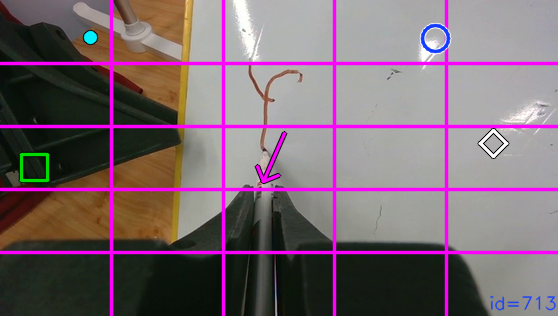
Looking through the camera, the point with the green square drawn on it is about 160 mm away.
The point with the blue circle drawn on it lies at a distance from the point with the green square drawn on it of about 231 mm.
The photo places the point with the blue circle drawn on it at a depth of 145 mm.
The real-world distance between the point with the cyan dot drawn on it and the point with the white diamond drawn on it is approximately 669 mm.
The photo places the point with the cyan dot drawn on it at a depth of 552 mm.
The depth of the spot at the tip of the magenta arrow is 151 mm.
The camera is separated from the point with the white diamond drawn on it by 150 mm.
